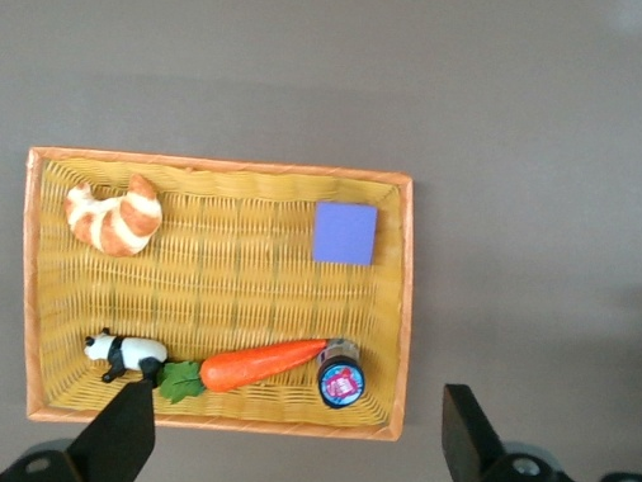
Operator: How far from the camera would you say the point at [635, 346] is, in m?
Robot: 0.587 meters
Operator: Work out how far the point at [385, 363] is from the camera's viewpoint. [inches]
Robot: 21.1 inches
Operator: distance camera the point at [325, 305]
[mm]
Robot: 570 millimeters
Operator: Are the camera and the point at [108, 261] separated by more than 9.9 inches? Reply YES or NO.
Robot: YES
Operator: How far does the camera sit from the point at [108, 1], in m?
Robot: 0.545 meters
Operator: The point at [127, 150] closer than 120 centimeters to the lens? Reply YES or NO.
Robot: YES
